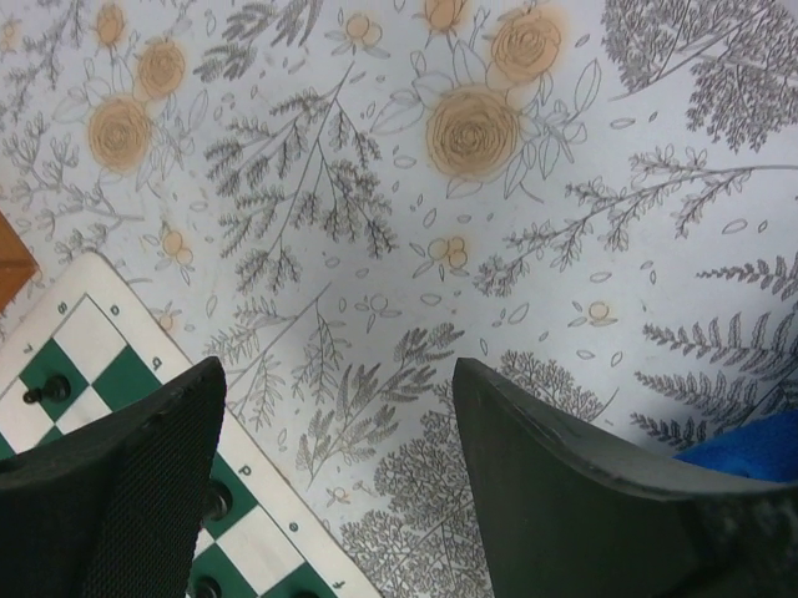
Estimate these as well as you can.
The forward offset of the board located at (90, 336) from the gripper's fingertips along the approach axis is 3.8 in.
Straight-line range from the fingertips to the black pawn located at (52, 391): 9.0 in.
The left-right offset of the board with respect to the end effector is 5.5 in left.
